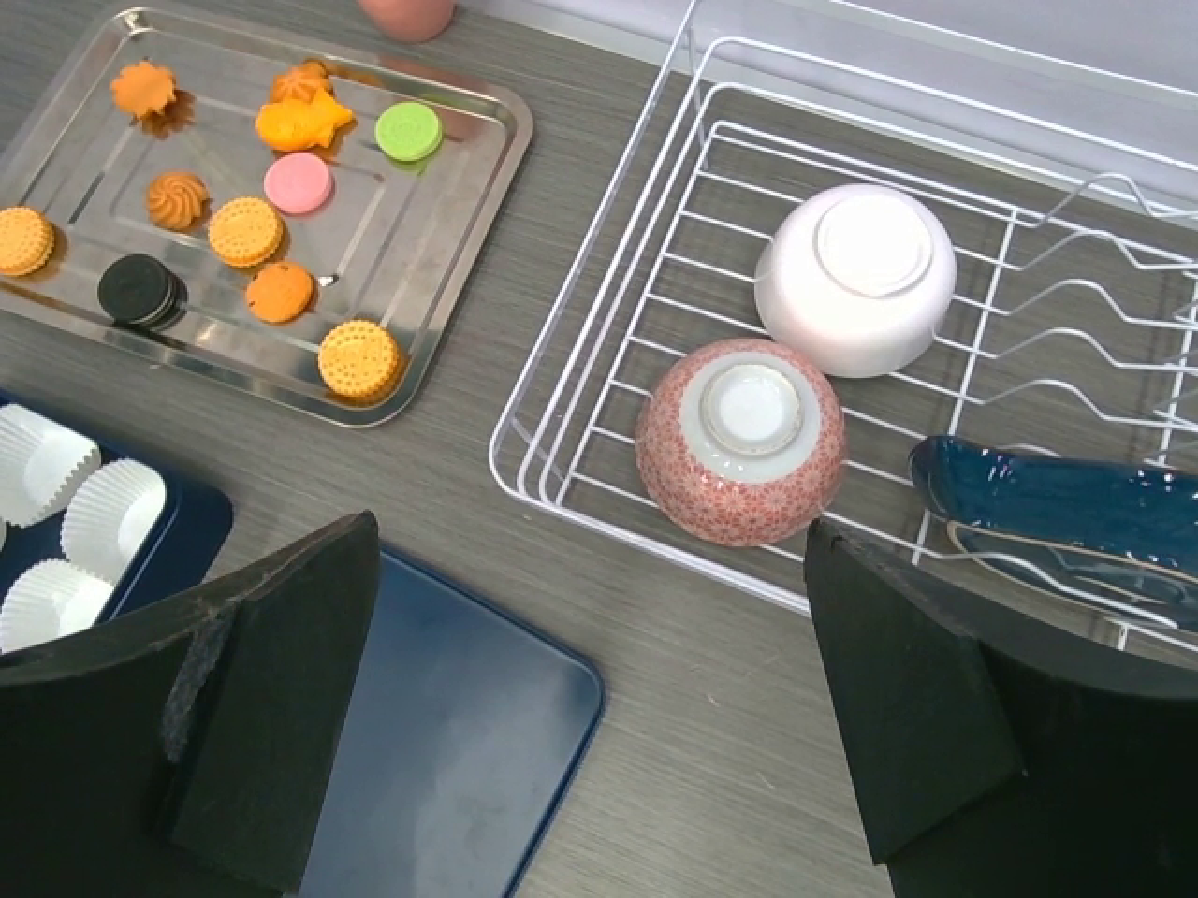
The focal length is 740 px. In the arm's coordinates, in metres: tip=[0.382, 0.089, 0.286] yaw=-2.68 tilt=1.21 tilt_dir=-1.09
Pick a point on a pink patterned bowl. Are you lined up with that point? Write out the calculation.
Pink patterned bowl: at (742, 448)
Going straight down, the gripper lands at: (615, 642)
Error right in the picture: about 0.062 m
Error up in the picture: about 0.084 m
Picture right, in the arm's axes = (cos(yaw), sin(yaw)) = (cos(-2.68), sin(-2.68)) = (-0.895, -0.445)
Picture up, in the arm's axes = (-sin(yaw), cos(yaw)) = (0.445, -0.895)
Move = error right * picture right + error up * picture up = 0.062 * (-0.895, -0.445) + 0.084 * (0.445, -0.895) = (-0.018, -0.103) m
Goal = tip + move = (0.382, 0.089) + (-0.018, -0.103) = (0.364, -0.014) m
Length of the move = sqrt((-0.018)^2 + (-0.103)^2) = 0.105 m
Lined up (within 0.02 m)? 0.105 >= 0.02, so no
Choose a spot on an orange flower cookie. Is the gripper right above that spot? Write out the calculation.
Orange flower cookie: at (248, 225)
Going straight down, the gripper lands at: (615, 642)
Error right in the picture: about -0.239 m
Error up in the picture: about 0.261 m
Picture right, in the arm's axes = (cos(yaw), sin(yaw)) = (cos(-2.68), sin(-2.68)) = (-0.895, -0.445)
Picture up, in the arm's axes = (-sin(yaw), cos(yaw)) = (0.445, -0.895)
Move = error right * picture right + error up * picture up = -0.239 * (-0.895, -0.445) + 0.261 * (0.445, -0.895) = (0.330, -0.127) m
Goal = tip + move = (0.382, 0.089) + (0.330, -0.127) = (0.712, -0.038) m
Length of the move = sqrt(0.330^2 + (-0.127)^2) = 0.354 m
Lined up (within 0.02 m)? 0.354 >= 0.02, so no
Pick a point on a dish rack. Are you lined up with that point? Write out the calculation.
Dish rack: at (1062, 354)
Going straight down, the gripper lands at: (615, 642)
Error right in the picture: about 0.266 m
Error up in the picture: about 0.164 m
Picture right, in the arm's axes = (cos(yaw), sin(yaw)) = (cos(-2.68), sin(-2.68)) = (-0.895, -0.445)
Picture up, in the arm's axes = (-sin(yaw), cos(yaw)) = (0.445, -0.895)
Move = error right * picture right + error up * picture up = 0.266 * (-0.895, -0.445) + 0.164 * (0.445, -0.895) = (-0.165, -0.265) m
Goal = tip + move = (0.382, 0.089) + (-0.165, -0.265) = (0.217, -0.176) m
Length of the move = sqrt((-0.165)^2 + (-0.265)^2) = 0.312 m
Lined up (within 0.02 m)? 0.312 >= 0.02, so no
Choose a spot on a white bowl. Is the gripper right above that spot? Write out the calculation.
White bowl: at (854, 285)
Going straight down, the gripper lands at: (615, 642)
Error right in the picture: about 0.124 m
Error up in the picture: about 0.172 m
Picture right, in the arm's axes = (cos(yaw), sin(yaw)) = (cos(-2.68), sin(-2.68)) = (-0.895, -0.445)
Picture up, in the arm's axes = (-sin(yaw), cos(yaw)) = (0.445, -0.895)
Move = error right * picture right + error up * picture up = 0.124 * (-0.895, -0.445) + 0.172 * (0.445, -0.895) = (-0.034, -0.209) m
Goal = tip + move = (0.382, 0.089) + (-0.034, -0.209) = (0.348, -0.120) m
Length of the move = sqrt((-0.034)^2 + (-0.209)^2) = 0.212 m
Lined up (within 0.02 m)? 0.212 >= 0.02, so no
